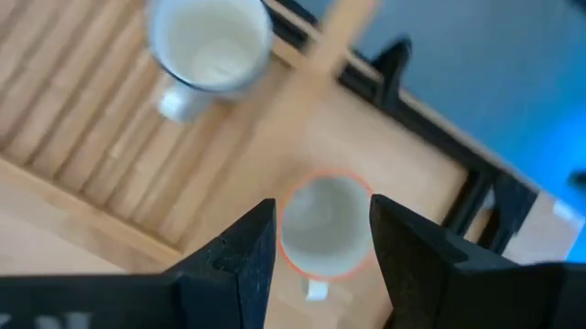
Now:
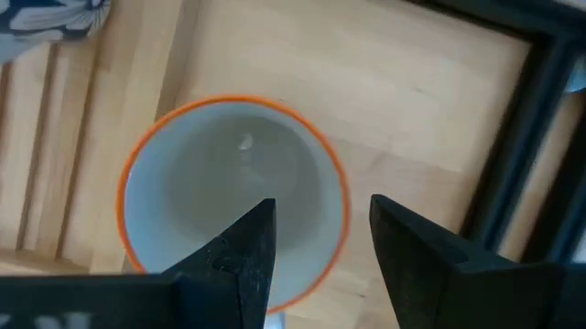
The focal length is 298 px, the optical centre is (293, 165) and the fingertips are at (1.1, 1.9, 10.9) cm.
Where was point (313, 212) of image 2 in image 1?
[342, 240]
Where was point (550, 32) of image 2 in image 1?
[478, 171]
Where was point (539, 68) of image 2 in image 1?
[470, 189]
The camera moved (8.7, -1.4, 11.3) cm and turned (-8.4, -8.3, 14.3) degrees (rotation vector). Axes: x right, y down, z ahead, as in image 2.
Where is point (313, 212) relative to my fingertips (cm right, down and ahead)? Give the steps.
Same point in image 1: (342, 240)
Lens distortion: small
With the camera's turn undone = (342, 240) rotated by (8.4, 8.3, -14.3) degrees = (398, 177)
Parallax in x = 398 - 313 = 85 px
Pixels from centre = 398 - 293 = 105 px
Depth = (focal length × move right - pixels from centre × move ahead) / parallax = (298 × 8.7 - 105 × 11.3) / 85 = (2592.6 - 1186.5) / 85 = 1406.1 / 85 = 16.5 cm
Right of the camera = (x - centre x) × depth / focal length = (313 - 293) × 16.5 / 298 = 1.1 cm
Down from the camera = (y - centre y) × depth / focal length = (212 - 165) × 16.5 / 298 = 2.6 cm
From the fingertips = (right, down, depth) - fingertips = (1.1, 2.6, 16.5) - (1.1, 1.9, 10.9) = (0.0, 0.7, 5.6) cm
If I closed now, would that point be between the fingertips? no
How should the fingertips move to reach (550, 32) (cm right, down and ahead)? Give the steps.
Same point in image 1: (478, 171)
Lens distortion: small
With the camera's turn undone = (478, 171) rotated by (8.4, 8.3, -14.3) degrees = (538, 68)
Parallax in y = 68 - 32 = 36 px
Pixels from centre = 68 - 165 = -97 px
Depth = (focal length × move down - pixels from centre × move ahead) / parallax = (298 × (-1.4) - (-97) × 11.3) / 36 = (-417.2 - (-1096.1)) / 36 = 678.9 / 36 = 18.9 cm
Right of the camera ≈ 16.6 cm
Down from the camera ≈ -8.6 cm
From the fingertips = (right, down, depth) - fingertips = (16.6, -8.6, 18.9) - (1.1, 1.9, 10.9) = (15.5, -10.5, 8.0) cm
If I closed now, would that point be between the fingertips? no
